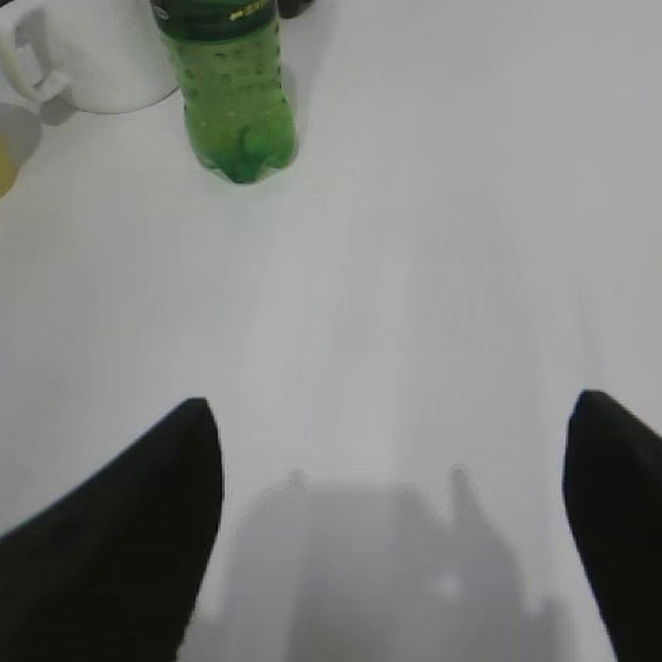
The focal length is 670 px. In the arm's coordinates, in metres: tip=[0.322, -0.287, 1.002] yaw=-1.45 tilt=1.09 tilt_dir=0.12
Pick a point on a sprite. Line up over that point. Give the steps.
Sprite: pixel (231, 83)
Going straight down, the gripper lands at: (398, 631)
Gap right in the picture: about -0.068 m
Gap up in the picture: about 0.208 m
Picture right, in the arm's axes = (cos(yaw), sin(yaw)) = (cos(-1.45), sin(-1.45)) = (0.121, -0.993)
Picture up, in the arm's axes = (-sin(yaw), cos(yaw)) = (0.993, 0.121)
Move = gap right * picture right + gap up * picture up = -0.068 * (0.121, -0.993) + 0.208 * (0.993, 0.121) = (0.198, 0.093) m
Target = tip + move = (0.322, -0.287) + (0.198, 0.093) = (0.520, -0.194) m
Length of the move = sqrt(0.198^2 + 0.093^2) = 0.219 m
Lined up before moving (within 0.02 m)? 0.219 >= 0.02, so no
